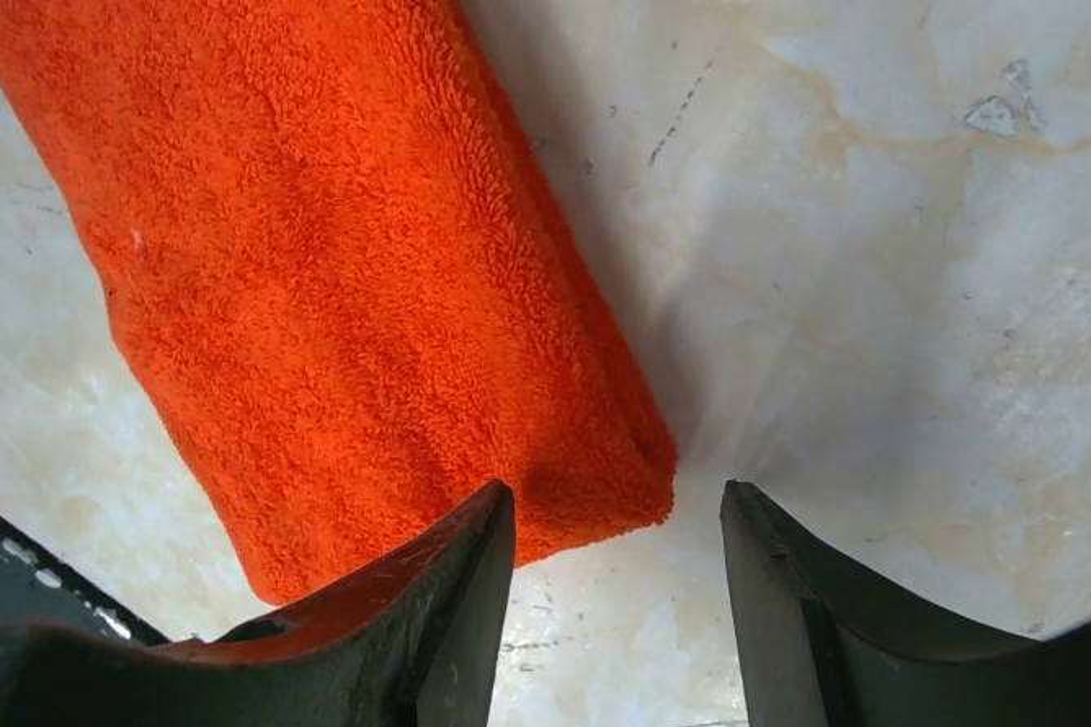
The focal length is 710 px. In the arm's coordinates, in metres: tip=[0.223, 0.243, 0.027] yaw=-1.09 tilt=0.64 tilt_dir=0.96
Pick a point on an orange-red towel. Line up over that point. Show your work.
Orange-red towel: at (373, 343)
Spot straight below the gripper: (622, 494)
Offset right in the image ≈ -0.059 m
Offset up in the image ≈ 0.027 m
Image right, in the arm's axes = (cos(yaw), sin(yaw)) = (cos(-1.09), sin(-1.09)) = (0.462, -0.887)
Image up, in the arm's axes = (-sin(yaw), cos(yaw)) = (0.887, 0.462)
Move = offset right × image right + offset up × image up = -0.059 × (0.462, -0.887) + 0.027 × (0.887, 0.462) = (-0.003, 0.065) m
New position = tip + move = (0.223, 0.243) + (-0.003, 0.065) = (0.220, 0.308) m
Distance to move = √((-0.003)² + 0.065²) = 0.065 m
Lined up to begin with (within 0.02 m)? 0.065 ≥ 0.02, so no
